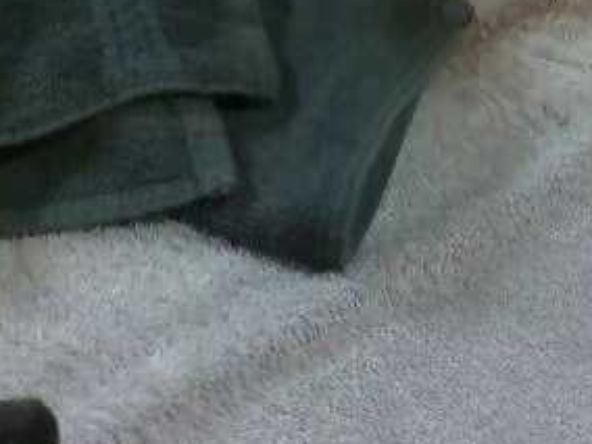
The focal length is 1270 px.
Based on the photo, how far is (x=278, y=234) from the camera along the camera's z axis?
1.308ft

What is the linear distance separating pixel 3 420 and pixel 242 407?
273 mm

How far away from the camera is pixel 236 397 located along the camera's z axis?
1.210ft

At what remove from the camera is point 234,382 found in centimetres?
37.1

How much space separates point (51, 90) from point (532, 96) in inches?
6.82

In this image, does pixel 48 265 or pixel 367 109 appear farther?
pixel 367 109

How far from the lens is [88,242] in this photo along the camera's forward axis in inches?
15.42

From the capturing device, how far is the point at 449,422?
0.375m

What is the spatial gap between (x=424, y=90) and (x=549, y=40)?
0.062 metres

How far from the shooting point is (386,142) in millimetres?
430

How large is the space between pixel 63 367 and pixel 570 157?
19.0 cm

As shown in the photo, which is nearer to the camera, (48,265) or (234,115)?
(48,265)

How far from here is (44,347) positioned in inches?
14.54

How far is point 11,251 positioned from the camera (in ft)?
1.265

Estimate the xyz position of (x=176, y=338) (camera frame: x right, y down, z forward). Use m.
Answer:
(-0.035, 0.034, 0.377)

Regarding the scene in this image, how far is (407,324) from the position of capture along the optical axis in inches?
15.44

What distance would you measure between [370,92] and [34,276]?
13.5cm

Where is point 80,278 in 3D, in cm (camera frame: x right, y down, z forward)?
(-6.4, 1.7, 38.4)

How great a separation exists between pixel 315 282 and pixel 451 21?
0.119m

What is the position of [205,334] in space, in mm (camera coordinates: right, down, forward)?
(-27, 33, 379)
